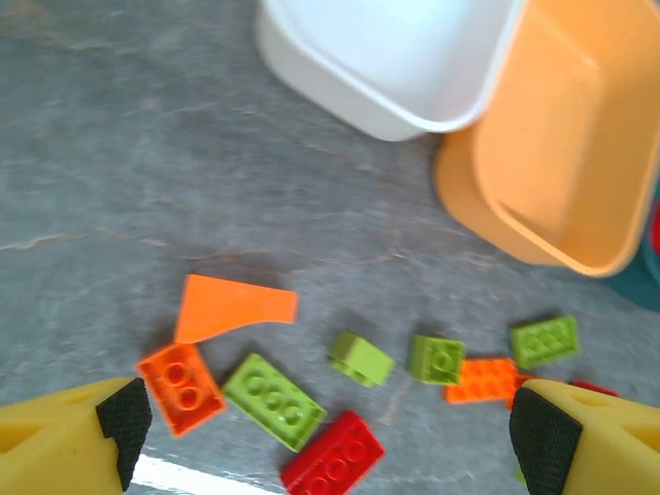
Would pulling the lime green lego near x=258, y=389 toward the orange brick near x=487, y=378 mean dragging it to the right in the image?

Yes

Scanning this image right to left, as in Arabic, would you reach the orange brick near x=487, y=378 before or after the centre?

Before

